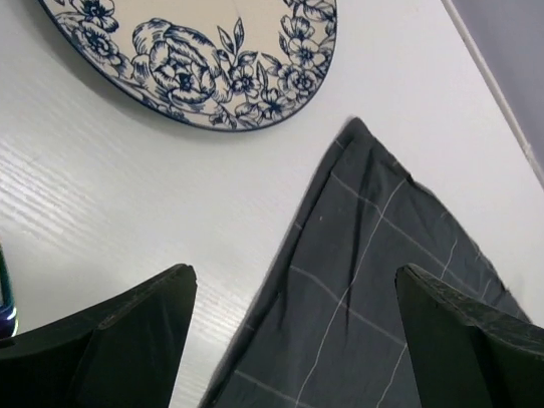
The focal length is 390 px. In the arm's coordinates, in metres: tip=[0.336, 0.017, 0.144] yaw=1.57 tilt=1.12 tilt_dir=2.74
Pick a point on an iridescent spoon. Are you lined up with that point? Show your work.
Iridescent spoon: at (1, 312)
Where the gripper would land if lowered vertically: (176, 268)
Offset right in the image ≈ -0.088 m
Offset up in the image ≈ -0.021 m
Image right, in the arm's axes = (cos(yaw), sin(yaw)) = (cos(1.57), sin(1.57)) = (0.001, 1.000)
Image up, in the arm's axes = (-sin(yaw), cos(yaw)) = (-1.000, 0.001)
Move = offset right × image right + offset up × image up = -0.088 × (0.001, 1.000) + (-0.021) × (-1.000, 0.001) = (0.021, -0.088) m
Goal = tip + move = (0.336, 0.017) + (0.021, -0.088) = (0.357, -0.071) m
Distance to move = √(0.021² + (-0.088)²) = 0.090 m
Lined up (within 0.02 m)? 0.090 ≥ 0.02, so no
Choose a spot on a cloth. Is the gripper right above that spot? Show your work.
Cloth: at (313, 385)
Where the gripper would land if lowered vertically: (176, 268)
Offset right in the image ≈ 0.113 m
Offset up in the image ≈ -0.095 m
Image right, in the arm's axes = (cos(yaw), sin(yaw)) = (cos(1.57), sin(1.57)) = (0.001, 1.000)
Image up, in the arm's axes = (-sin(yaw), cos(yaw)) = (-1.000, 0.001)
Move = offset right × image right + offset up × image up = 0.113 × (0.001, 1.000) + (-0.095) × (-1.000, 0.001) = (0.095, 0.113) m
Goal = tip + move = (0.336, 0.017) + (0.095, 0.113) = (0.431, 0.130) m
Distance to move = √(0.095² + 0.113²) = 0.148 m
Lined up (within 0.02 m)? 0.148 ≥ 0.02, so no
